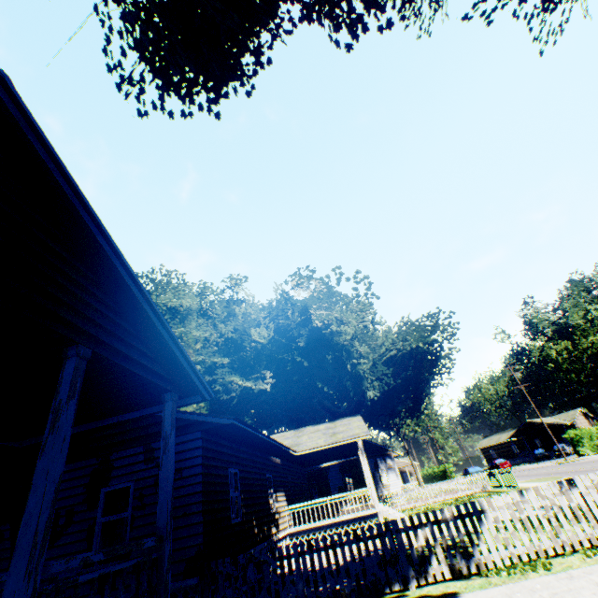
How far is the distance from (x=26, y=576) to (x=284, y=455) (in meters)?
15.9

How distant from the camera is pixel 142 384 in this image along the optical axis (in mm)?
5730

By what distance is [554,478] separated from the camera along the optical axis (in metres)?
20.0

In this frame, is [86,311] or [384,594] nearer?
[86,311]

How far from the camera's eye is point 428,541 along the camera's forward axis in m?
7.06

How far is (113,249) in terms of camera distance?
4684mm

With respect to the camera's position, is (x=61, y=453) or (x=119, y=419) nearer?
(x=61, y=453)

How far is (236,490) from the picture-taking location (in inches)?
431

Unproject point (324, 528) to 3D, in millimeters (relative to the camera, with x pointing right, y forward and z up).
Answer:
(1334, 15523, -11909)

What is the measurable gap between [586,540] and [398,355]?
19.4 m

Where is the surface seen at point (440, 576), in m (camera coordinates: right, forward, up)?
(3.18, 6.71, -6.24)

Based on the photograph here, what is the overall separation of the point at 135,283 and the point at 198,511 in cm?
678

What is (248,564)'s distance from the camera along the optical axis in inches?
293

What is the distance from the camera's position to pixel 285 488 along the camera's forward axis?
17609mm

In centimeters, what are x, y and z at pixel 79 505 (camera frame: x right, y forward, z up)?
(-640, 873, -605)

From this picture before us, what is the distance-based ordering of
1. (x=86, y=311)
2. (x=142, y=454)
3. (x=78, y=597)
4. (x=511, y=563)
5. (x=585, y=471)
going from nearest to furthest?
1. (x=78, y=597)
2. (x=86, y=311)
3. (x=511, y=563)
4. (x=142, y=454)
5. (x=585, y=471)

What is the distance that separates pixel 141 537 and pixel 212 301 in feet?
142

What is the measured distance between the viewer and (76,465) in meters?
9.38

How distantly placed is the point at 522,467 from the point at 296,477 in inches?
1599

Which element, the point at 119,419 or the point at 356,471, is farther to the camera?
the point at 356,471

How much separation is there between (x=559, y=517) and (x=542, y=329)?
301 ft

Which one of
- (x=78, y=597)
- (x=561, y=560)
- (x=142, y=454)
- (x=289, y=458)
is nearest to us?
(x=78, y=597)

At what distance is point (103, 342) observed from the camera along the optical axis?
472 centimetres
